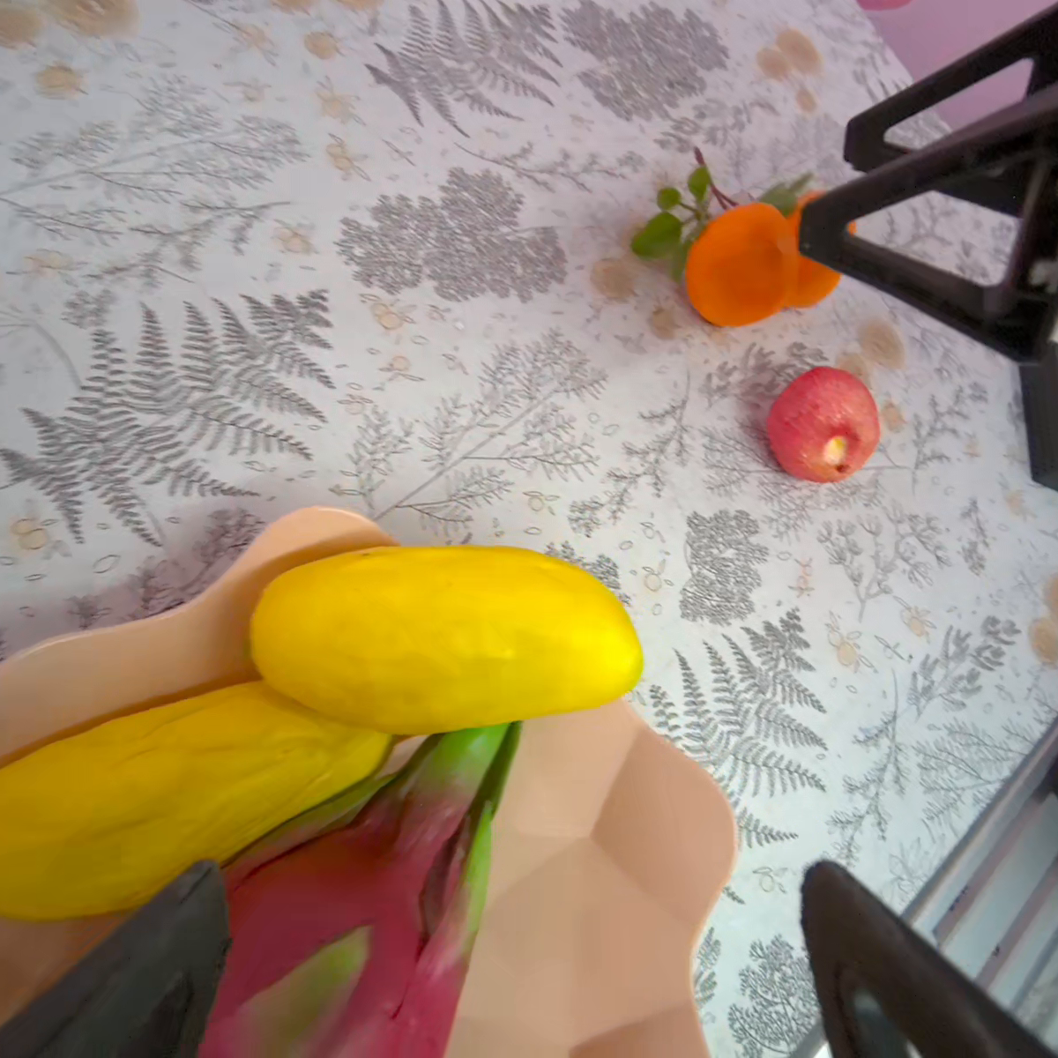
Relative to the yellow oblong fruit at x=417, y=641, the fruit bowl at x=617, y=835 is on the right in the image.
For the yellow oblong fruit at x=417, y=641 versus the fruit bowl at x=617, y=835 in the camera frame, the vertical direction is up.
